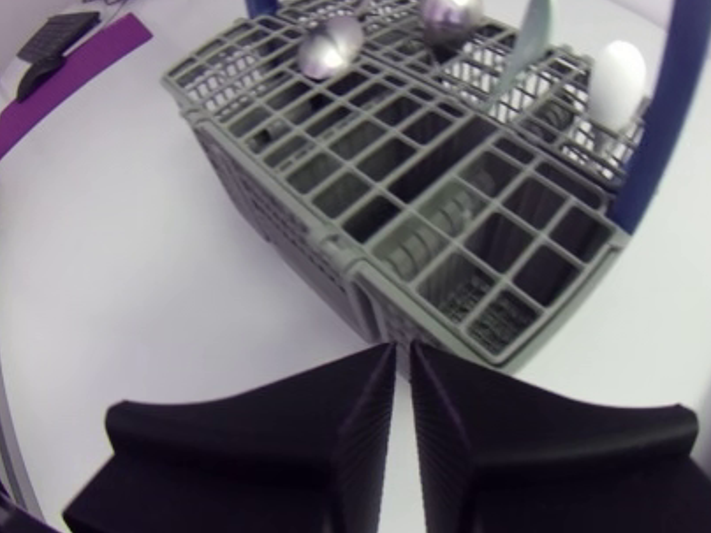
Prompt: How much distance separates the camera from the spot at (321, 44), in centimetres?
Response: ~16.1 cm

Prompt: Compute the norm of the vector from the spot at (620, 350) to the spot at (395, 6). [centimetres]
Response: ~24.1 cm

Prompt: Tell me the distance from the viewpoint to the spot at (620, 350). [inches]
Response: ~7.7 in

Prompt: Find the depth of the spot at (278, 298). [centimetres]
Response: ~24.6 cm

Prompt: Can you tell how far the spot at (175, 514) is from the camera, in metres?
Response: ~0.035 m

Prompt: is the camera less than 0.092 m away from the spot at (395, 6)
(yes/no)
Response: no

